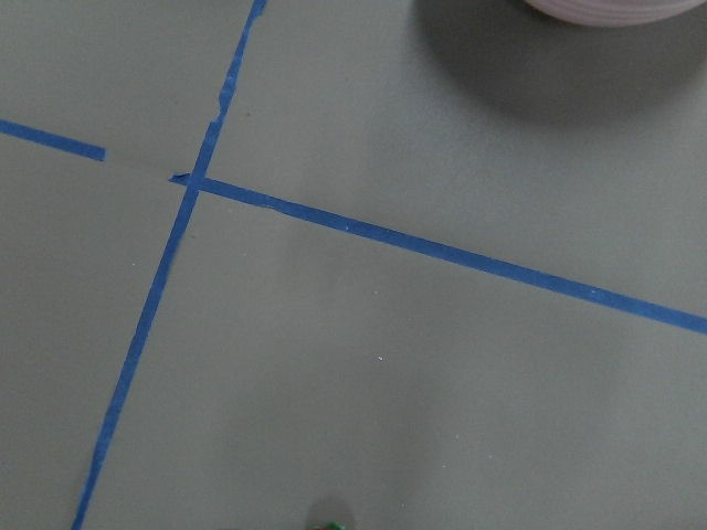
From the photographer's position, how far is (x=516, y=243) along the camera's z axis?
1.098 ft

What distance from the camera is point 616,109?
340mm

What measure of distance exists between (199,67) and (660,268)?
1.124 feet

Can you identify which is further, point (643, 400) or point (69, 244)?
point (69, 244)

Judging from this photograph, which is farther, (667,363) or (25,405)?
(25,405)

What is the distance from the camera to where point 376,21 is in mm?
363

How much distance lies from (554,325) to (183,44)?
325mm

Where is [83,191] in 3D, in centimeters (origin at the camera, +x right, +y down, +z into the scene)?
(-19.4, -5.1, 36.5)

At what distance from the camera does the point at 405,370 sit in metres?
0.330

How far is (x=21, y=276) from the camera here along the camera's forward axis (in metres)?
0.361

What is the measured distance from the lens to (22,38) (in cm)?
38.6

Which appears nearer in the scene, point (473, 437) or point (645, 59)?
point (473, 437)

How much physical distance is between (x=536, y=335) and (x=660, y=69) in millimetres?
198

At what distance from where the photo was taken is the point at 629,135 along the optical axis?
33.8 centimetres

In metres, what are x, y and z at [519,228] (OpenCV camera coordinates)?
(0.108, -0.023, 0.336)

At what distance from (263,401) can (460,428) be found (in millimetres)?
128

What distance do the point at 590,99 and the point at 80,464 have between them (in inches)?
16.54

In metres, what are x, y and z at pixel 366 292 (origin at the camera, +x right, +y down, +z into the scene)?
(0.008, 0.019, 0.339)

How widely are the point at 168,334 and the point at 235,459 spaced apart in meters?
0.095

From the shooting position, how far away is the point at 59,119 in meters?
0.374

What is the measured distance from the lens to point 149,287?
1.155ft
